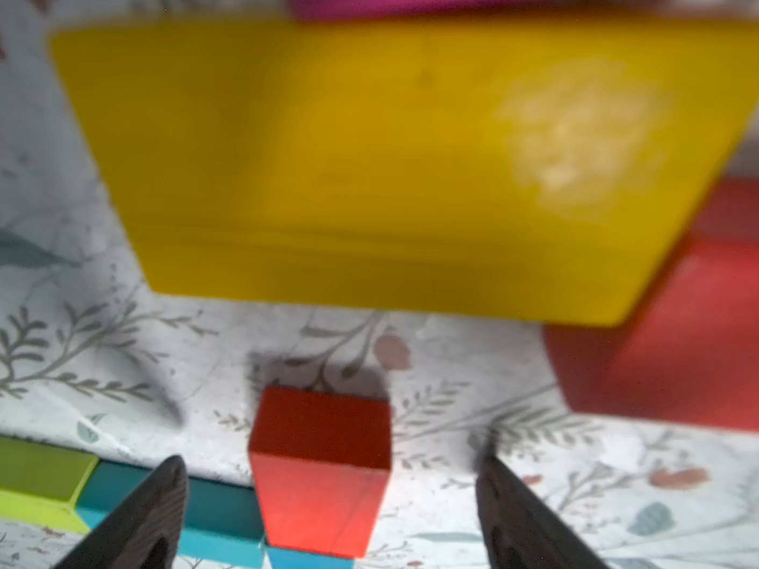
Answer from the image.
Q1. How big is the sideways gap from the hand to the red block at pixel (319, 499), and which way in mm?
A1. 4 mm left

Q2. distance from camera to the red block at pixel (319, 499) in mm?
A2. about 84 mm

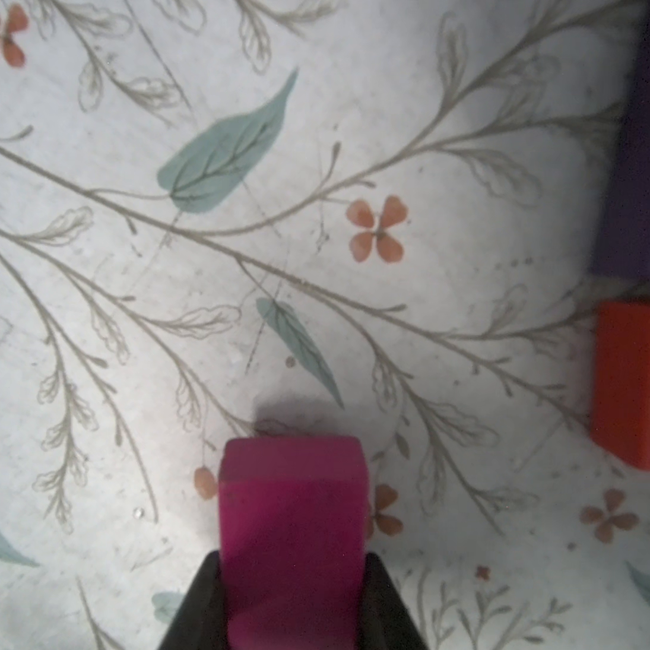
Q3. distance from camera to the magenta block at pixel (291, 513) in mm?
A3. about 76 mm

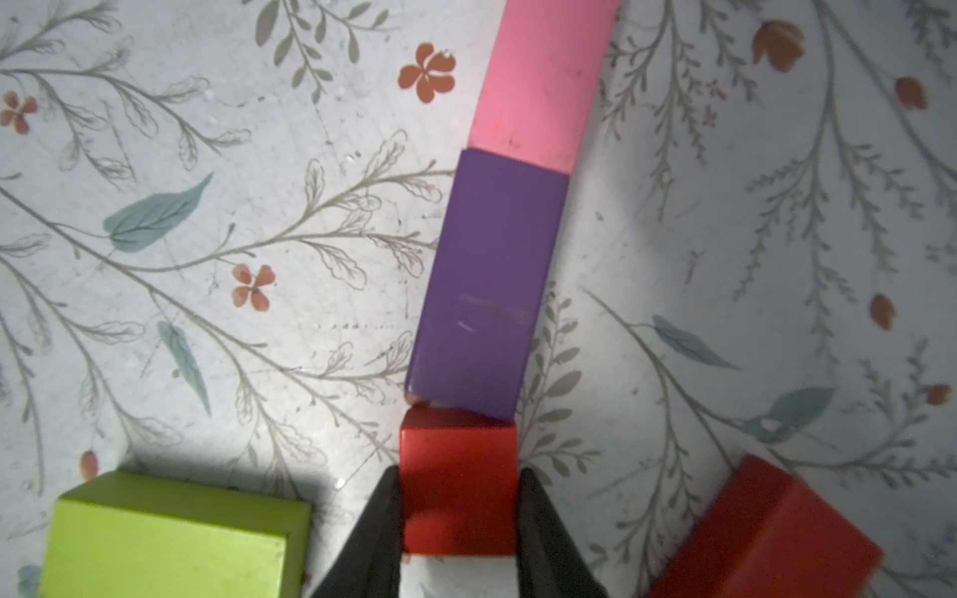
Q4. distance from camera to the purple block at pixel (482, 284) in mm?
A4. about 83 mm

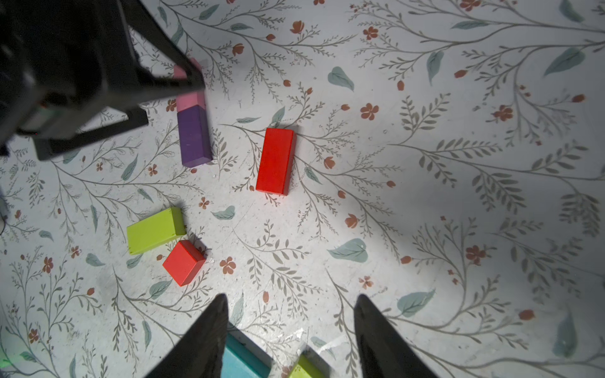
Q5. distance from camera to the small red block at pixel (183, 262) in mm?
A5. about 210 mm

